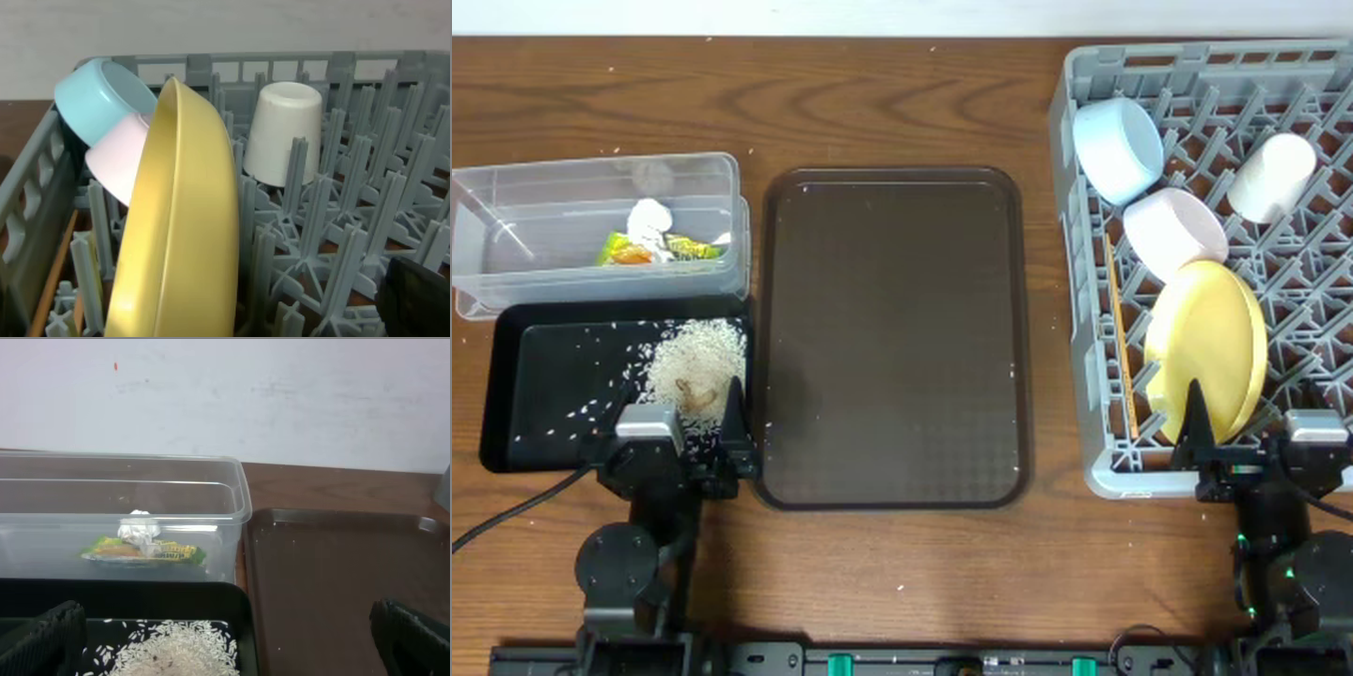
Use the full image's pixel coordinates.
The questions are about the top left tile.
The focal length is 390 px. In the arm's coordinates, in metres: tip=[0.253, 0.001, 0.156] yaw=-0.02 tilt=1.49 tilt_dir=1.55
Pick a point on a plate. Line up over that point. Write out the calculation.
Plate: pixel (178, 237)
Where the gripper would land: (183, 293)
Gap right in the image ~ -0.001 m
Gap up in the image ~ -0.001 m
Image right, in the arm's axes = (cos(yaw), sin(yaw)) = (cos(-0.02), sin(-0.02)) = (1.000, -0.020)
Image up, in the arm's axes = (-sin(yaw), cos(yaw)) = (0.020, 1.000)
Move = gap right * image right + gap up * image up = -0.001 * (1.000, -0.020) + (-0.001) * (0.020, 1.000) = (-0.001, -0.001) m
New position = tip + move = (0.253, 0.001) + (-0.001, -0.001) = (0.252, 0.000) m
Distance to move = sqrt((-0.001)**2 + (-0.001)**2) = 0.001 m
Already lined up (within 0.02 m)? 0.001 < 0.02, so yes
